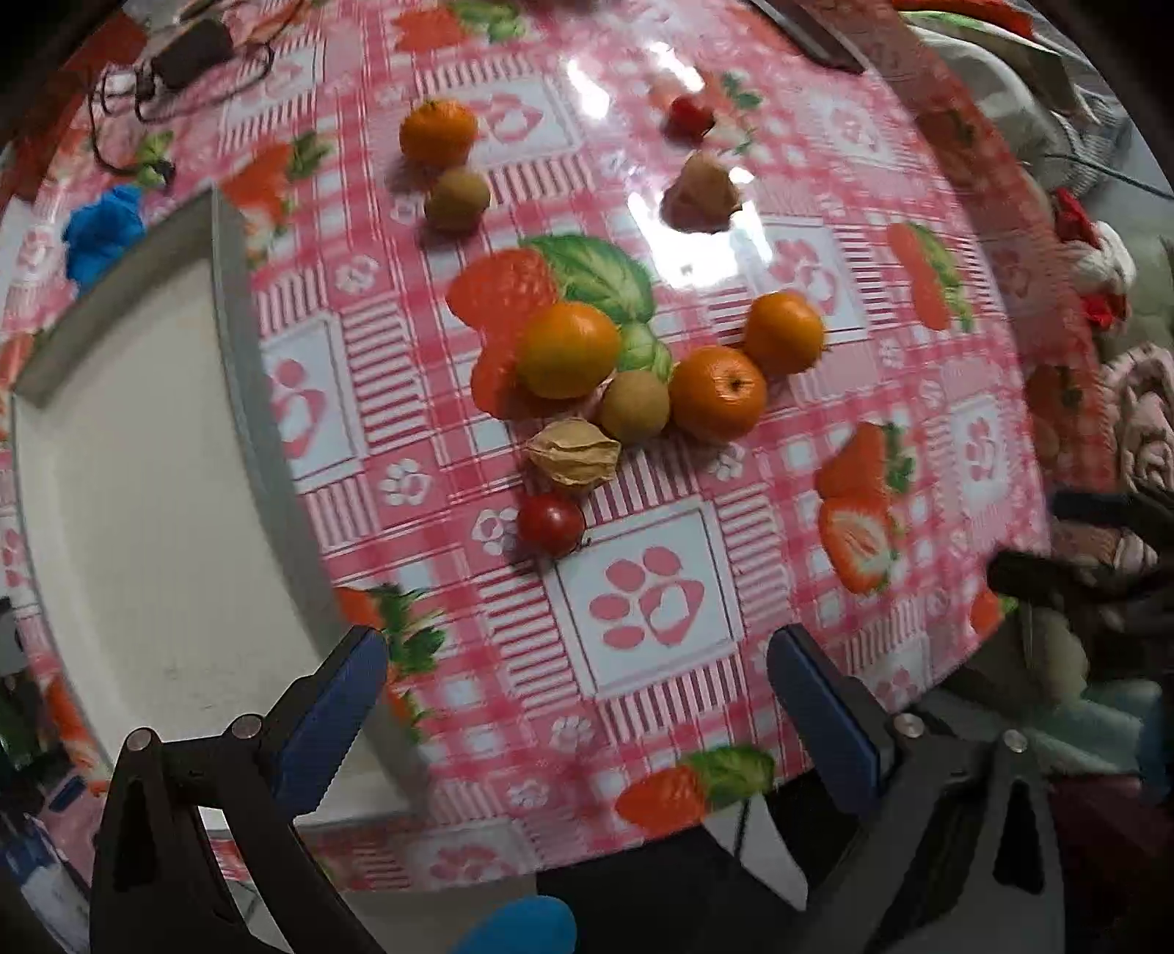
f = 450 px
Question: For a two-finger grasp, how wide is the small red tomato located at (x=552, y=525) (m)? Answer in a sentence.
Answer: The small red tomato located at (x=552, y=525) is approximately 0.024 metres in width.

